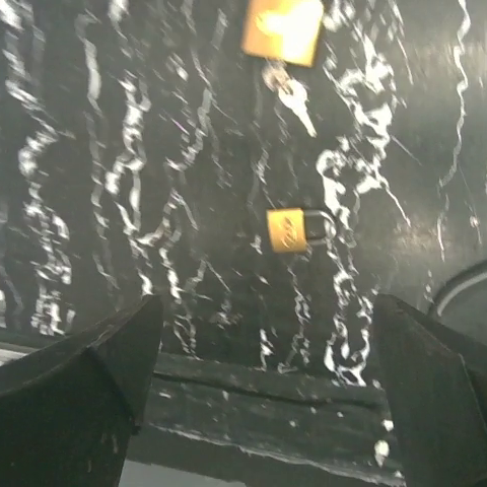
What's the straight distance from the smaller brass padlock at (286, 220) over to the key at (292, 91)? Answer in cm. 10.6 centimetres.
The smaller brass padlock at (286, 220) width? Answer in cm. 3.6 centimetres.
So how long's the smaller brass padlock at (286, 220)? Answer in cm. 5.8 centimetres.
